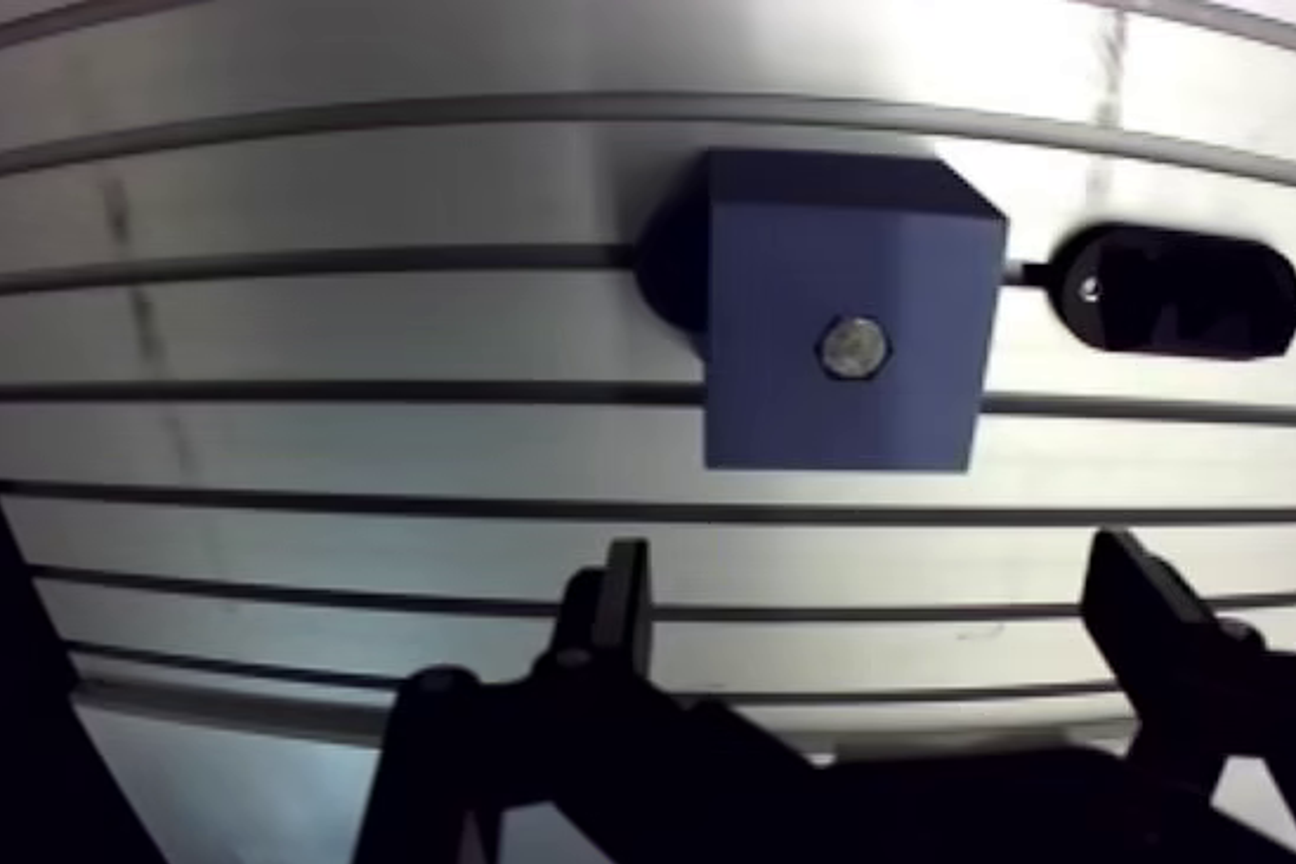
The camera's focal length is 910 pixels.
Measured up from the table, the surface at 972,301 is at 7 cm.
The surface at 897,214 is 7 cm above the table.
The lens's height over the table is 28 cm.
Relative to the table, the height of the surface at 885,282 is 7 cm.
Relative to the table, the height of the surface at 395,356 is 0 cm.
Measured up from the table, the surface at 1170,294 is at 3 cm.
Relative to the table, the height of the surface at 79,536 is 0 cm.
